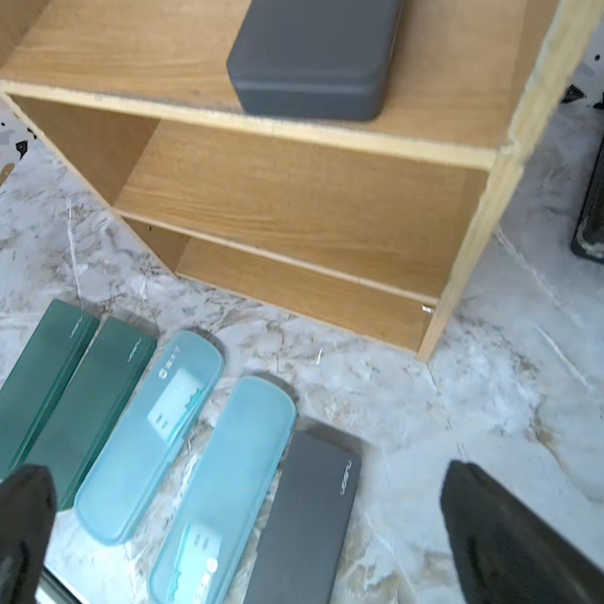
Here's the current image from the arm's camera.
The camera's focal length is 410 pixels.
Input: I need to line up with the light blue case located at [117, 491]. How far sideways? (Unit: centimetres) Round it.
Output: left by 14 centimetres
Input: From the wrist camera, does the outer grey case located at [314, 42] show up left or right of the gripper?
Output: right
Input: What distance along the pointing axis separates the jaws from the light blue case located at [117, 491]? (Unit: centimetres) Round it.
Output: 22 centimetres
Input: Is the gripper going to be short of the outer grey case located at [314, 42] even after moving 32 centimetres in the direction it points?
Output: no
